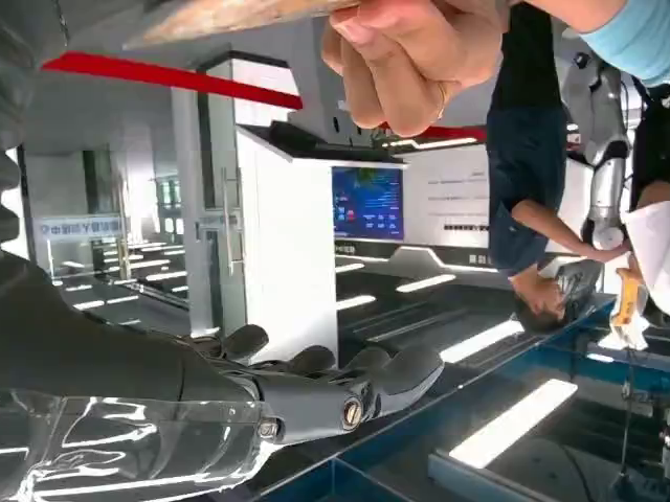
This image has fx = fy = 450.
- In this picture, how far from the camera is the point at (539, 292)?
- The camera is 157.0 cm from the point at (539, 292).
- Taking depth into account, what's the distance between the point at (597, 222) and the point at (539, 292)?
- approx 38.2 cm
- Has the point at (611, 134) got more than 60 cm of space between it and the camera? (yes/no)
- Yes
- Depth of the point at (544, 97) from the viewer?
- 151.2 cm or so.
